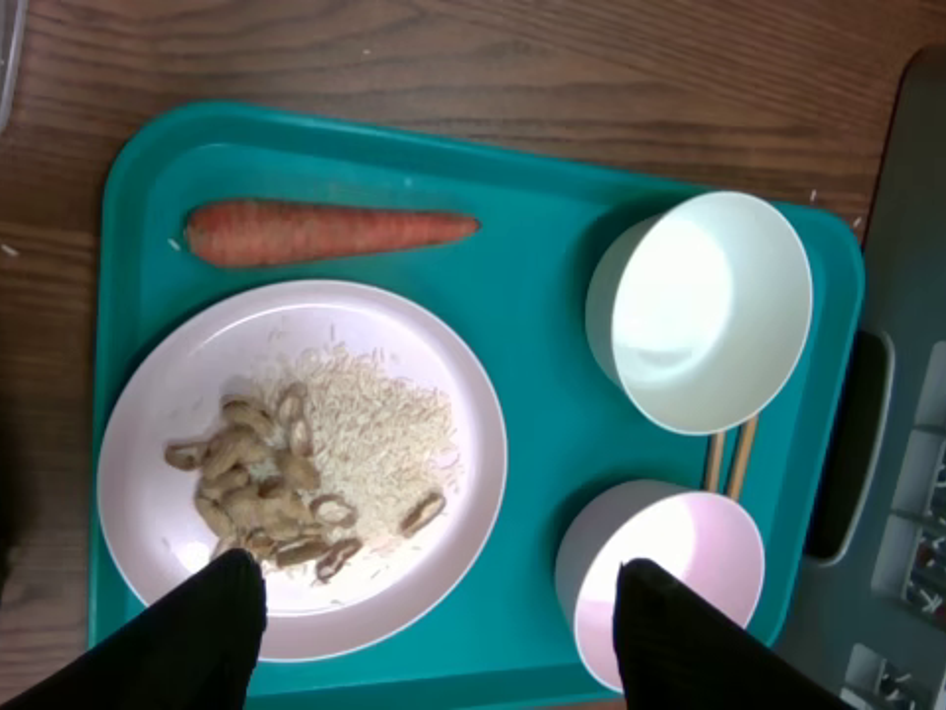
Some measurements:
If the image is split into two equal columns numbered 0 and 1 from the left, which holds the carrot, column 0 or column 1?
column 0
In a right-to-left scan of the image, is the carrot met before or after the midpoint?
after
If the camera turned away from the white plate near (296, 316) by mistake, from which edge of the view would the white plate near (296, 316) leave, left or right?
left
